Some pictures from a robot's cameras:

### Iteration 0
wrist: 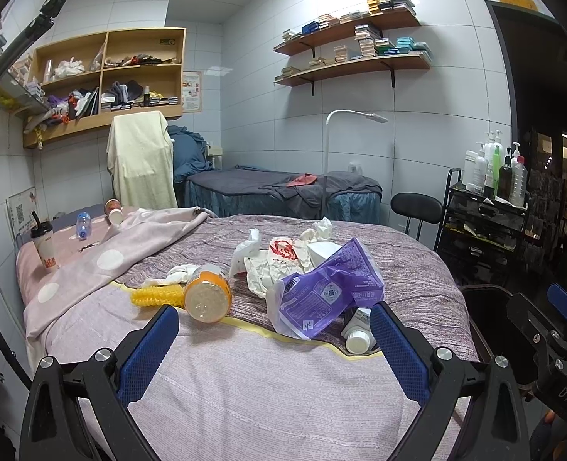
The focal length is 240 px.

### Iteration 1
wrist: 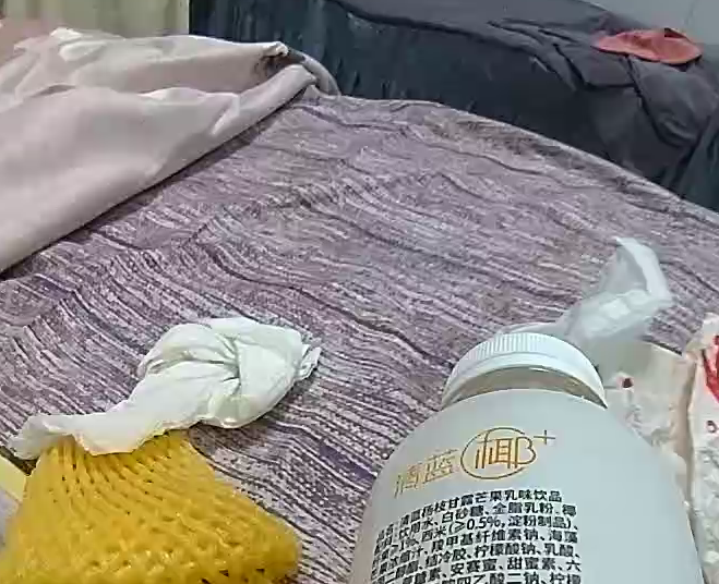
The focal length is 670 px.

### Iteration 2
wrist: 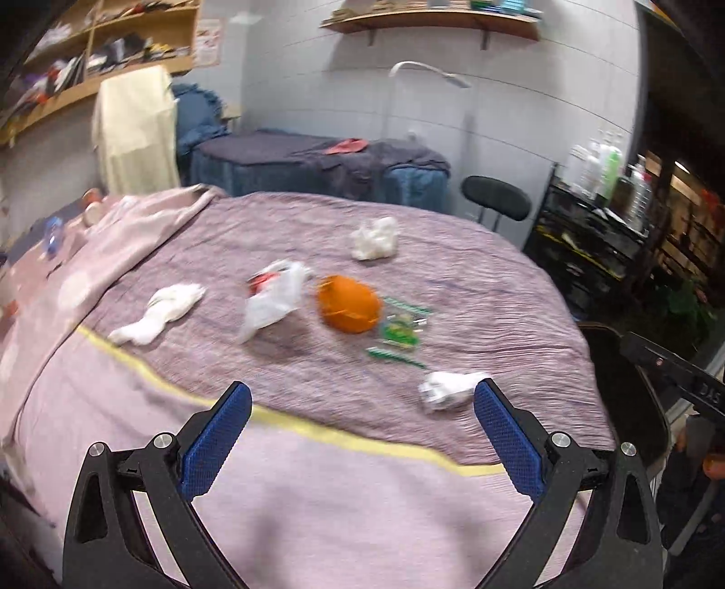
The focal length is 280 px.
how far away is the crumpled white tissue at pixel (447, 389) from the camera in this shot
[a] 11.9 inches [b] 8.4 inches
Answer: b
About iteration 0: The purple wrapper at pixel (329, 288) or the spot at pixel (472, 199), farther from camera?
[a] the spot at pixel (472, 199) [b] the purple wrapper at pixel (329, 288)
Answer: a
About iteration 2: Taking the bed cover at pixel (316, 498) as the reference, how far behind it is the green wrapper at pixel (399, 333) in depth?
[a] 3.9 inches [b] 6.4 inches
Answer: b
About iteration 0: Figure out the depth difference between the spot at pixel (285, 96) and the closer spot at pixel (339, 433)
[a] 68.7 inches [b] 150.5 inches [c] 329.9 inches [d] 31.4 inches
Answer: a
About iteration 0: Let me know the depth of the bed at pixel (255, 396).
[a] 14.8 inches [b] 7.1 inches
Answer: b
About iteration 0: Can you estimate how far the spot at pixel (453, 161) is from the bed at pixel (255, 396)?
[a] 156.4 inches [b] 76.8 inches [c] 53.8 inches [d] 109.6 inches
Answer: c
